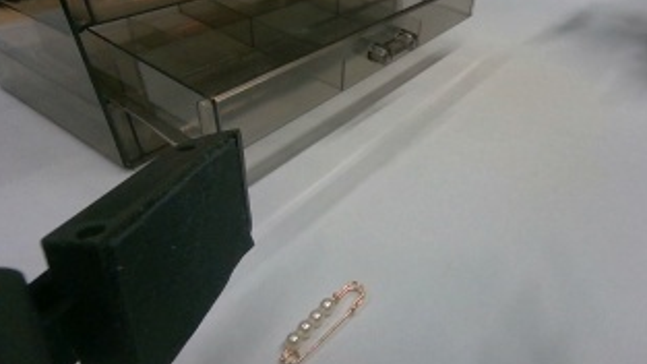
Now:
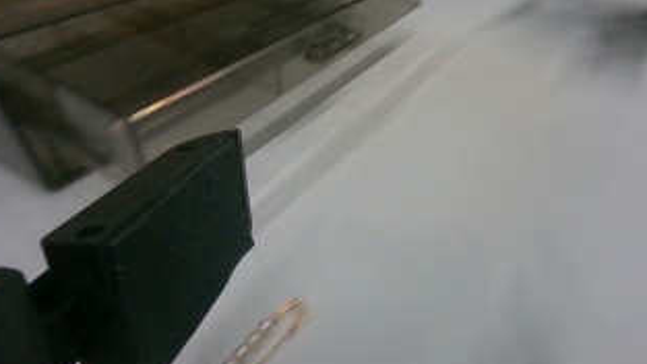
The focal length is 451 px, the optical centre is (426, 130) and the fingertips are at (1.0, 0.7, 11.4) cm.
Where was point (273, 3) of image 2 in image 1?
[333, 7]
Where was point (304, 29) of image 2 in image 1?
[367, 30]
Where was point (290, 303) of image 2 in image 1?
[350, 286]
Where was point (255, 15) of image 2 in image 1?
[315, 17]
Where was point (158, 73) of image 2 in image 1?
[225, 66]
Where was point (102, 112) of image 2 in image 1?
[187, 93]
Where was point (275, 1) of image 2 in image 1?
[335, 5]
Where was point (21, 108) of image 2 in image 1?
[111, 88]
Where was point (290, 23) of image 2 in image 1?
[349, 26]
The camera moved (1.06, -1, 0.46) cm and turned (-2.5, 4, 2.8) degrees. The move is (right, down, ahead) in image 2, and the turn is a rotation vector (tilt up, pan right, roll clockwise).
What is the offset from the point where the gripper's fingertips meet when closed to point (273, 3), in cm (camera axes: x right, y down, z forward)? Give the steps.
Same point in image 1: (333, 7)
Lens distortion: small
Without the rotation = (333, 7) rotated by (2.5, -4, -2.8) degrees = (292, -11)
Parallax in x = 292 − 273 = 19 px
Pixels from centre = 292 − 426 = -134 px
Depth = (focal length × move right − pixels from centre × move ahead) / parallax = (451 × 1.06 − (-134) × 0.46) / 19 = (478.06 − (-61.64)) / 19 = 539.7 / 19 = 28.4 cm
Right of the camera = (x − centre x) × depth / focal length = (273 − 426) × 28.4 / 451 = -9.6 cm
Down from the camera = (y − centre y) × depth / focal length = (3 − 130) × 28.4 / 451 = -8.0 cm
From the fingertips = (right, down, depth) − fingertips = (-9.6, -8.0, 28.4) − (1.0, 0.7, 11.4) = (-10.6, -8.7, 17.0) cm
Between the fingers? no
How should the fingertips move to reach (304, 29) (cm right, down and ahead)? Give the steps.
Same point in image 1: (367, 30)
Lens distortion: small
Without the rotation = (367, 30) rotated by (2.5, -4, -2.8) degrees = (328, 12)
Parallax in x = 328 − 304 = 24 px
Pixels from centre = 328 − 426 = -98 px
Depth = (focal length × move right − pixels from centre × move ahead) / parallax = (451 × 1.06 − (-98) × 0.46) / 24 = (478.06 − (-45.08)) / 24 = 523.14 / 24 = 21.8 cm
Right of the camera = (x − centre x) × depth / focal length = (304 − 426) × 21.8 / 451 = -5.9 cm
Down from the camera = (y − centre y) × depth / focal length = (29 − 130) × 21.8 / 451 = -4.9 cm
From the fingertips = (right, down, depth) − fingertips = (-5.9, -4.9, 21.8) − (1.0, 0.7, 11.4) = (-6.9, -5.6, 10.4) cm
Between the fingers? no
